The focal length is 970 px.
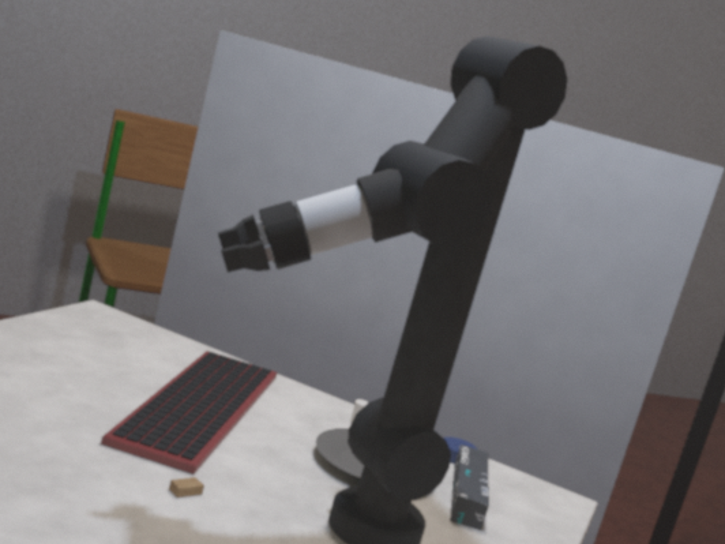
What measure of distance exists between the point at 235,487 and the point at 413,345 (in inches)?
12.14

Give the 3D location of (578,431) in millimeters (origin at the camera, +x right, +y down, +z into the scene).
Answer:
(392, 290, 1768)

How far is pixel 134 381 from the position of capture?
4.878 feet

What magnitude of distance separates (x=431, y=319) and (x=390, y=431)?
14.5cm

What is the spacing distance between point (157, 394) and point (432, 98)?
76.0cm

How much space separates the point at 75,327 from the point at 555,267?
84.7cm

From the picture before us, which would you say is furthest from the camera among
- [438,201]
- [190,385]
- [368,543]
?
[190,385]

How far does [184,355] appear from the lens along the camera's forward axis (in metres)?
1.656

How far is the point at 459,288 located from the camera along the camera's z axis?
111.4 cm

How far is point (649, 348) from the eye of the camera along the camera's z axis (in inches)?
67.17

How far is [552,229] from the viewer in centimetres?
174.5

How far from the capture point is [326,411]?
157.8 cm

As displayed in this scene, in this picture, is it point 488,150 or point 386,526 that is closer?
point 488,150

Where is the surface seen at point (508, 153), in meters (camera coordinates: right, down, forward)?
(0.164, -0.132, 1.086)

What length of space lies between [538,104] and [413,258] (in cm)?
80.3

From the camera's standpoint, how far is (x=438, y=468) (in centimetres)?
116.5

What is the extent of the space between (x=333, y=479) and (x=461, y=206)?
0.515 m

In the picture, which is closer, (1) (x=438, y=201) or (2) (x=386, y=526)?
(1) (x=438, y=201)

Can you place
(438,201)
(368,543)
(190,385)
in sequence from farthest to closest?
(190,385) > (368,543) > (438,201)

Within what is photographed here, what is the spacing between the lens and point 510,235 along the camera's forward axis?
5.819ft

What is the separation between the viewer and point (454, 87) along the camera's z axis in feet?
3.658

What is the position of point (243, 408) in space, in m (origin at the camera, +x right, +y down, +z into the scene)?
(-0.180, 0.205, 1.459)
